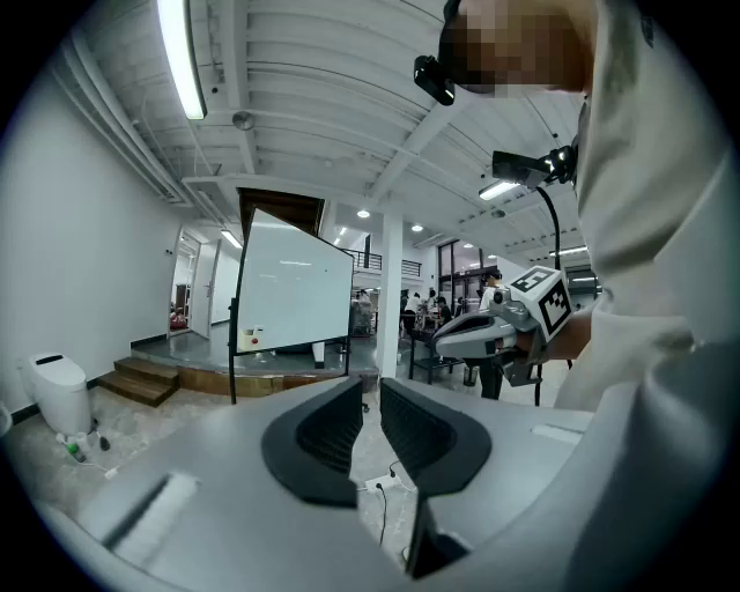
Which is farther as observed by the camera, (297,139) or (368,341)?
(368,341)

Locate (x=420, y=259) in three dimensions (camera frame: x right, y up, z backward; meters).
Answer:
(1.875, 1.219, -6.183)

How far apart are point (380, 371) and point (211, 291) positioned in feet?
11.603

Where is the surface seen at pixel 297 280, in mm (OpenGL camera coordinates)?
(-536, 93, -1251)

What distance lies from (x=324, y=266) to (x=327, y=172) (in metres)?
1.507

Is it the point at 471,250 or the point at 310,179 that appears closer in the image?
the point at 310,179

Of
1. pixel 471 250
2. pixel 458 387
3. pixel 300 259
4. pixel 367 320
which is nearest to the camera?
pixel 300 259

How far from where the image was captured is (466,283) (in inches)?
252.60

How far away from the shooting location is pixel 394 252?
2.428m

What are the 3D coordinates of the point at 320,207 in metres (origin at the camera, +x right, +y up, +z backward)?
(-0.786, 1.390, -2.617)

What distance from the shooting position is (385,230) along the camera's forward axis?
2563 millimetres

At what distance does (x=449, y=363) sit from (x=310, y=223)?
10.993 feet

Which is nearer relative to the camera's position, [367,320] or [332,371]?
[332,371]

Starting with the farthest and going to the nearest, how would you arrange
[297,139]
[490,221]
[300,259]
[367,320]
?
[367,320] → [490,221] → [297,139] → [300,259]

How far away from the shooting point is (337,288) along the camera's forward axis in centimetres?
169.9

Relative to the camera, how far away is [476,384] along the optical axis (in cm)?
235.9

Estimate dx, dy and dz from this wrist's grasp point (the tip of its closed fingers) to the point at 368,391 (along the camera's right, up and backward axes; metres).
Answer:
(-0.020, -1.282, -2.056)

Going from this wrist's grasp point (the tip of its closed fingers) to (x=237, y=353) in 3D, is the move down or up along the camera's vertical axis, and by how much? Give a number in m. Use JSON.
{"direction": "down", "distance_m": 0.286}

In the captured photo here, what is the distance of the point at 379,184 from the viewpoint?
2.128m

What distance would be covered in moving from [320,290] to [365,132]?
1.697 m

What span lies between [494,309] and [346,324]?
1703 millimetres

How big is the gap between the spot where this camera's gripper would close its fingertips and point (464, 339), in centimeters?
14.3

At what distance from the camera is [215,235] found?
3.057m

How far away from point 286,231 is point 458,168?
7.005ft

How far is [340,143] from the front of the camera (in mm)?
1573

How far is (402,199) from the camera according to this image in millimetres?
2569

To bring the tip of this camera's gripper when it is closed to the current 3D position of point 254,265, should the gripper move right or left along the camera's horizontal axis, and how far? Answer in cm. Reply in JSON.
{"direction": "left", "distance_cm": 69.7}
